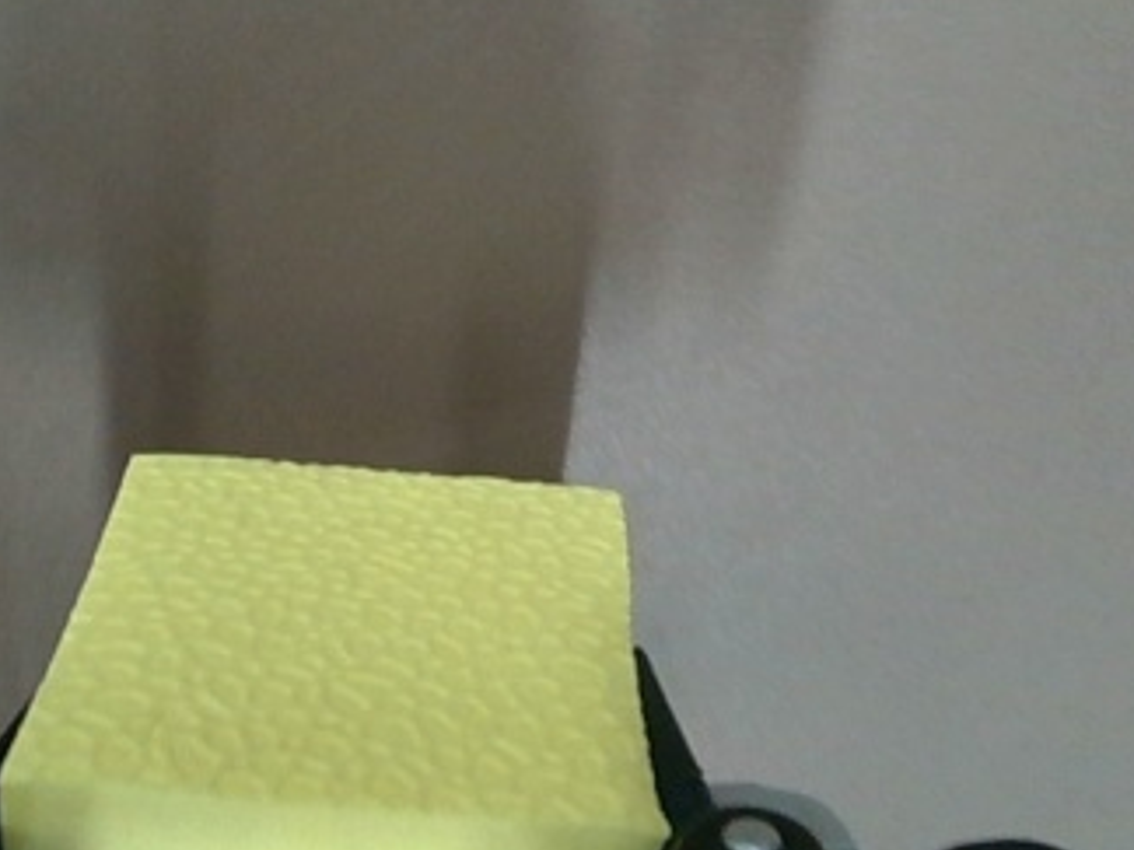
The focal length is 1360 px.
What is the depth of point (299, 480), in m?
0.161
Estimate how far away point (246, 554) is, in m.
0.146
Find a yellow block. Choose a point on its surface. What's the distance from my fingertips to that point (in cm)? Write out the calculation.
Where the fingertips would meet: at (356, 762), depth: about 16.4 cm
Yellow block: at (334, 820), depth: about 11.8 cm
Forward = object depth - fingertip depth = 11.8 - 16.4 = -4.6 cm
Right of the fingertips: about 0.1 cm
Down from the fingertips: about -1.2 cm
Straight-line distance = sqrt(forward^2 + right^2 + down^2) = sqrt((-4.6)^2 + 0.1^2 + (-1.2)^2) = 4.8 cm
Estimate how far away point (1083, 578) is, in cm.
20.5
